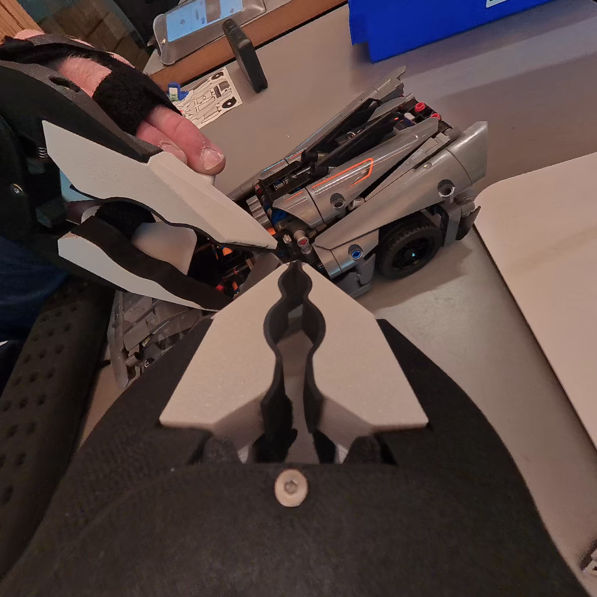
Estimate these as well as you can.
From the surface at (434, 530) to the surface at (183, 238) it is 0.190 m.
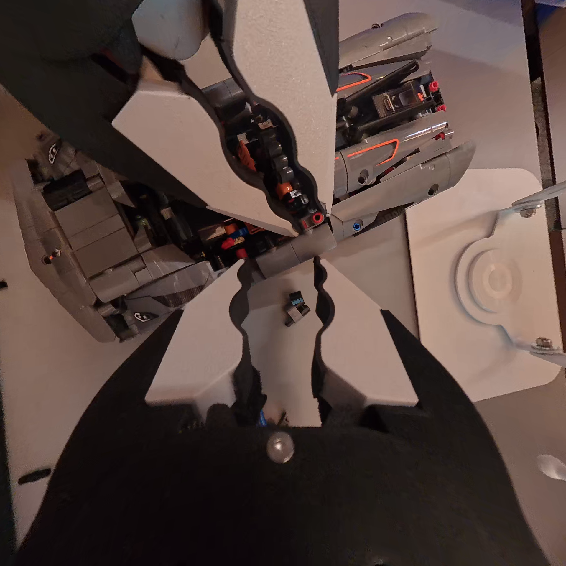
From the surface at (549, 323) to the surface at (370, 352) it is 0.306 m.
